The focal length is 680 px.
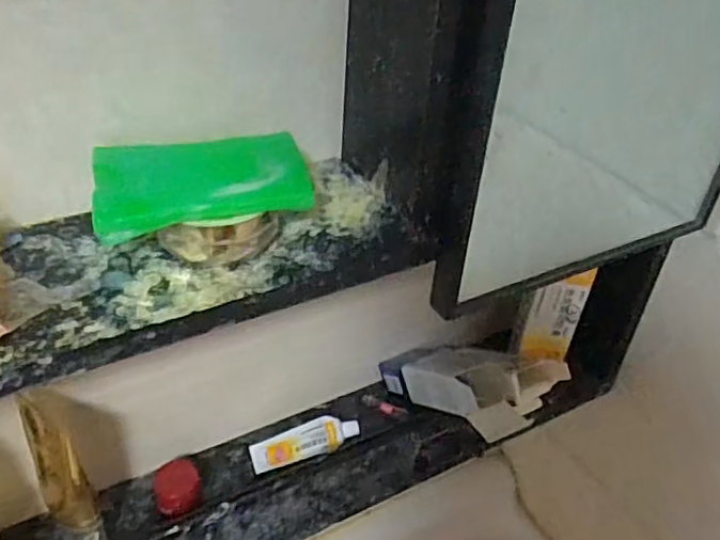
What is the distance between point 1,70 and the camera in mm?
335

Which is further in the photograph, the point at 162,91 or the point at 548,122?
the point at 548,122

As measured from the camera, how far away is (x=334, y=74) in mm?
420

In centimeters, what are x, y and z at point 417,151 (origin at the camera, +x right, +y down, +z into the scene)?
(3.1, -6.5, 36.8)

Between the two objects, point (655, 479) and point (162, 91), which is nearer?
point (162, 91)

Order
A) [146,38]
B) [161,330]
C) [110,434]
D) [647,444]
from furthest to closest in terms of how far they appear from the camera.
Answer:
1. [647,444]
2. [110,434]
3. [146,38]
4. [161,330]

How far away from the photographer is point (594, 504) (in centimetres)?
71.2

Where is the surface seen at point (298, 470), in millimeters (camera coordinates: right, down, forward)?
(-48, 156, 525)

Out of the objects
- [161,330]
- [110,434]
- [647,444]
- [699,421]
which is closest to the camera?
[161,330]

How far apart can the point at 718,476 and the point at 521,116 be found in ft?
1.195

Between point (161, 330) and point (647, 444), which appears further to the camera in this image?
point (647, 444)

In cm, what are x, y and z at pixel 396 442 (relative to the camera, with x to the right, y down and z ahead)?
(3.0, 13.9, 54.2)

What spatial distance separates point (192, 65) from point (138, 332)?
15.9 cm

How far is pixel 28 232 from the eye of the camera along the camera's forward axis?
0.363 m

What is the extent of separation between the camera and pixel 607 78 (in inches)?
22.09

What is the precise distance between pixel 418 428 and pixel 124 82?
34.4cm

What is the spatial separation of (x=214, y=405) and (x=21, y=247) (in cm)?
22.6

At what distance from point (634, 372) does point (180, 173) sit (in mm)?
471

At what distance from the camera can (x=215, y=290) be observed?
0.335 m

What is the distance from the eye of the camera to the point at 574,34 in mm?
581

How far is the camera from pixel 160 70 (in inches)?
14.56

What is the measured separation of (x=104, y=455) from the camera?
0.487 m

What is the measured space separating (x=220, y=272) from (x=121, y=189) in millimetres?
63
